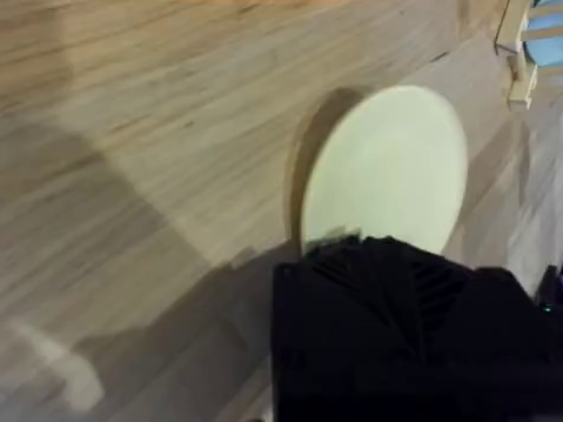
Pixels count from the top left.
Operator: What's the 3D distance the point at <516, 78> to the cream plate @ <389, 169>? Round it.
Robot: Roughly 29 cm.
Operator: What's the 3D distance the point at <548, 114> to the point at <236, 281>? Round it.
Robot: Roughly 53 cm.
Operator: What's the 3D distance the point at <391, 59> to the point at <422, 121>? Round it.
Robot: Roughly 6 cm.
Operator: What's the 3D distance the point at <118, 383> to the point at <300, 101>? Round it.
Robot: Roughly 13 cm.
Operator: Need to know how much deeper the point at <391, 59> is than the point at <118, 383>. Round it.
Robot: Depth difference is 11 cm.
